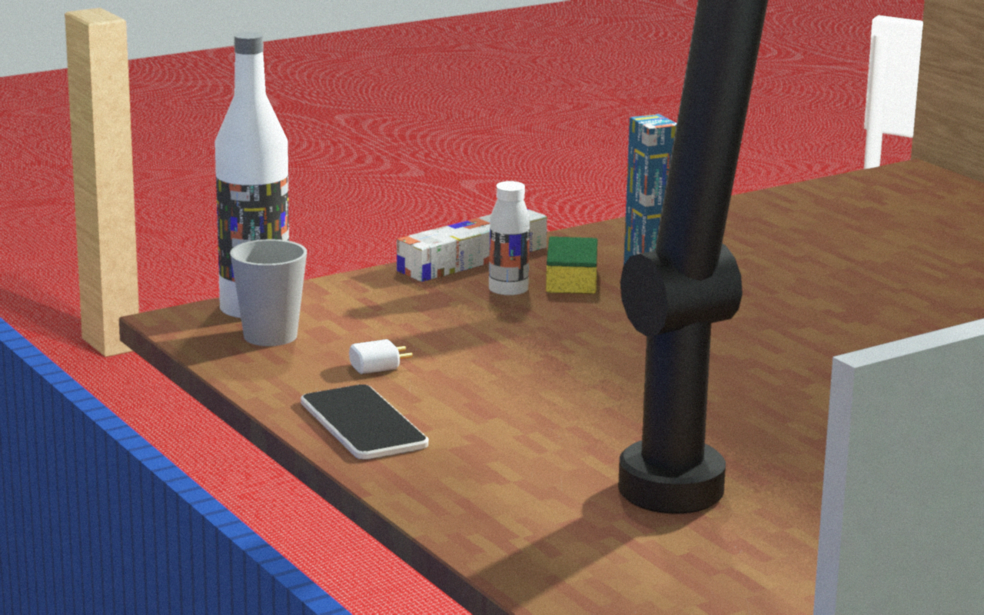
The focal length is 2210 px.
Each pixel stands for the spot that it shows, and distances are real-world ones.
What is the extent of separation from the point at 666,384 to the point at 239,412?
0.458 metres

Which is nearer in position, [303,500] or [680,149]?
[680,149]

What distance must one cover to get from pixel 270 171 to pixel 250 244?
7.9 cm

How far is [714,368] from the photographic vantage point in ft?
7.418

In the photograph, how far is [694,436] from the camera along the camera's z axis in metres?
1.944

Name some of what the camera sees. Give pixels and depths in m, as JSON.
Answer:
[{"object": "plug", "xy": [376, 356], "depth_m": 2.225}, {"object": "cup", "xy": [269, 289], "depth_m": 2.268}]

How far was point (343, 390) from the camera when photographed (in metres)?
2.173

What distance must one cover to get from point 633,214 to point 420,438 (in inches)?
18.48

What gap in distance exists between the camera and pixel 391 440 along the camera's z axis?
206.4 centimetres

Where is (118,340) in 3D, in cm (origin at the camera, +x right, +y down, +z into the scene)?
(-78.9, 6.9, 468.0)

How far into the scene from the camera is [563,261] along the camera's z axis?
2.445 m

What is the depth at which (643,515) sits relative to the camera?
6.376 ft

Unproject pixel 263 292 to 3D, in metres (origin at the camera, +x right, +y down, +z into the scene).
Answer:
(-0.234, -0.015, 2.269)

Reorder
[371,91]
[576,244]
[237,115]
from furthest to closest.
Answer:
[371,91] → [576,244] → [237,115]

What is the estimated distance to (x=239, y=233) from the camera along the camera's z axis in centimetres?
233.8

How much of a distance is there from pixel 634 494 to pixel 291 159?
4.159 m

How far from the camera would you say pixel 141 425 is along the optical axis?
435.5cm

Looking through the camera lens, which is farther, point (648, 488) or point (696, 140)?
point (648, 488)
